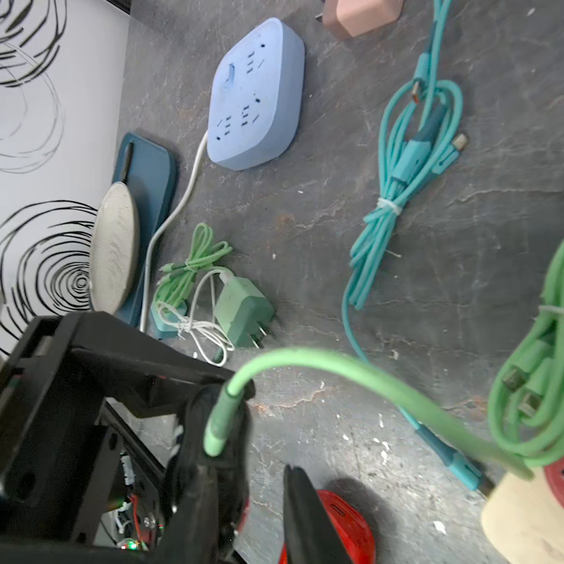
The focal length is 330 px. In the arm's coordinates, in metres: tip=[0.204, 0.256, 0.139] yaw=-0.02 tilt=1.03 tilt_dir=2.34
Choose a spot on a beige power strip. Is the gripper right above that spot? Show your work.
Beige power strip: at (553, 550)
Spot straight below the gripper: (424, 432)
Gap right in the picture ≈ 0.047 m
Gap up in the picture ≈ -0.029 m
Picture right, in the arm's axes = (cos(yaw), sin(yaw)) = (cos(-0.02), sin(-0.02)) = (1.000, -0.020)
Picture up, in the arm's axes = (-sin(yaw), cos(yaw)) = (0.020, 1.000)
Move = gap right × picture right + gap up × picture up = 0.047 × (1.000, -0.020) + (-0.029) × (0.020, 1.000) = (0.046, -0.030) m
Goal = tip + move = (0.204, 0.256) + (0.046, -0.030) = (0.250, 0.226) m
Length of the move = √(0.046² + (-0.030)²) = 0.055 m
Lined up (within 0.02 m)? 0.055 ≥ 0.02, so no
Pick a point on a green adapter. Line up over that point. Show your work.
Green adapter: at (244, 309)
Spot straight below the gripper: (424, 432)
Gap right in the picture ≈ -0.127 m
Gap up in the picture ≈ 0.070 m
Picture right, in the arm's axes = (cos(yaw), sin(yaw)) = (cos(-0.02), sin(-0.02)) = (1.000, -0.020)
Picture up, in the arm's axes = (-sin(yaw), cos(yaw)) = (0.020, 1.000)
Move = gap right × picture right + gap up × picture up = -0.127 × (1.000, -0.020) + 0.070 × (0.020, 1.000) = (-0.126, 0.073) m
Goal = tip + move = (0.204, 0.256) + (-0.126, 0.073) = (0.078, 0.329) m
Length of the move = √((-0.126)² + 0.073²) = 0.146 m
Lined up to begin with (within 0.02 m)? 0.146 ≥ 0.02, so no
